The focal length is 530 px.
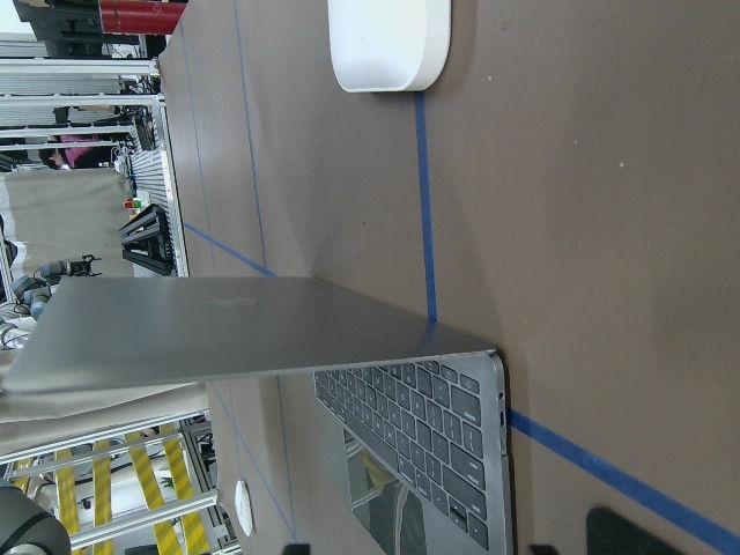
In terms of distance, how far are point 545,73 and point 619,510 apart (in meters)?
0.183

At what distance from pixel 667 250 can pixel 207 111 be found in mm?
729

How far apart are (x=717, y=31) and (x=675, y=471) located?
149 millimetres

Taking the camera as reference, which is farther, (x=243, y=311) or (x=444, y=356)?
(x=243, y=311)

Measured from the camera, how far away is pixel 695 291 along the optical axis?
0.176 meters

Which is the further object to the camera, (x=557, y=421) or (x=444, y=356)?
(x=444, y=356)

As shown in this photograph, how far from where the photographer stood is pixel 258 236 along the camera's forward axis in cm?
64.8

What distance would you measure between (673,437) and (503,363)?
92mm

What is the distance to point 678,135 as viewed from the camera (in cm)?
17.3

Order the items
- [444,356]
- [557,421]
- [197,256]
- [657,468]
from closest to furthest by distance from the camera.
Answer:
1. [657,468]
2. [557,421]
3. [444,356]
4. [197,256]

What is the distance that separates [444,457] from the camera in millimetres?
327

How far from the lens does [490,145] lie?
0.253 meters

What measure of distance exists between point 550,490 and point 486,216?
0.136m

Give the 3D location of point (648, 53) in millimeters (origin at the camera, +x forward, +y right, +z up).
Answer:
(178, 93, 74)

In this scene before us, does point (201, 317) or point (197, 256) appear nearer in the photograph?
point (201, 317)

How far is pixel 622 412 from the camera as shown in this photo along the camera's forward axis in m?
0.211

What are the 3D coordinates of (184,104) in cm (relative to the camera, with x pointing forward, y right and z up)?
(94.1, -32.8, 30.2)

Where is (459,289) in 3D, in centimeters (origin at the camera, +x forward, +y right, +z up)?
(29.5, 5.0, -0.8)

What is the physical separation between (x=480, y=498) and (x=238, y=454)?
2.703ft

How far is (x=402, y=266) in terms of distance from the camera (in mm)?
348

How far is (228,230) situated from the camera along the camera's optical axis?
79.2cm

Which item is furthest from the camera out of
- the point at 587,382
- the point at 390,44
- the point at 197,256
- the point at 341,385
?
the point at 197,256

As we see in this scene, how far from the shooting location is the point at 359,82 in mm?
339
